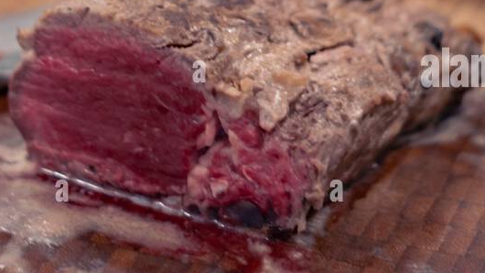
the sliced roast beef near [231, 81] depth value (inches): 29.2
